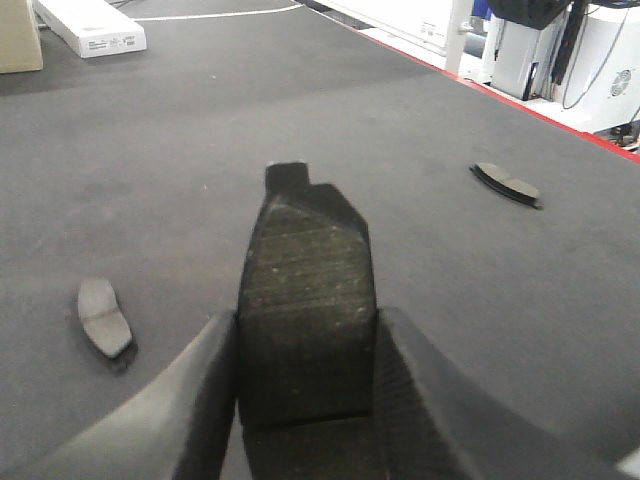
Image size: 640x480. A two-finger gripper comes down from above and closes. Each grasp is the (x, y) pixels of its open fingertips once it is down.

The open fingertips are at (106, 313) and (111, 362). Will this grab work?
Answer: No

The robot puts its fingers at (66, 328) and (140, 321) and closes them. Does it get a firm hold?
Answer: Yes

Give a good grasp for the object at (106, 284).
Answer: [[69, 333], [132, 311]]

